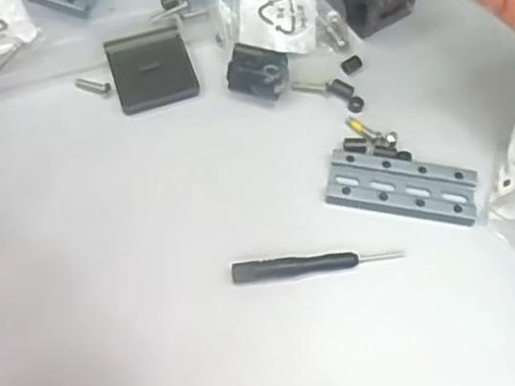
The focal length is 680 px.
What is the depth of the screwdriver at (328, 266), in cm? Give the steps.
Edges: (230, 273), (405, 255)
Real size across the line of sight ≈ 7.2 cm
Size in pixels = sqrt((405 - 230)^2 + (273 - 255)^2) = 176 px
Distance = focal length * real size / size in pixels = 680 * 7.2 / 176 = 27.8 cm
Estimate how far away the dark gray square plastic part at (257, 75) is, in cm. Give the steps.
Edges: (227, 65), (288, 79)
Real size across the line of sight ≈ 2.9 cm
Size in pixels = sqrt((288 - 227)^2 + (79 - 65)^2) = 63 px
Distance = focal length * real size / size in pixels = 680 * 2.9 / 63 = 31.3 cm
